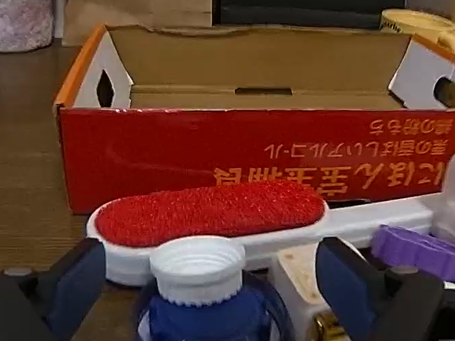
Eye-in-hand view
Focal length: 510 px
Which way must the red cardboard box at pixel (356, 115) move to be centred horizontally in the photo, right or left? Left.
With respect to the picture, does the white bottle cap at pixel (197, 271) head down or up to reach the red cardboard box at pixel (356, 115)? Up.
Toward the red cardboard box at pixel (356, 115): must the white bottle cap at pixel (197, 271) shift left or right in the frame? Right.
Estimate the width of the white bottle cap at pixel (197, 271): is it above 2.3 centimeters? Return a boolean. True
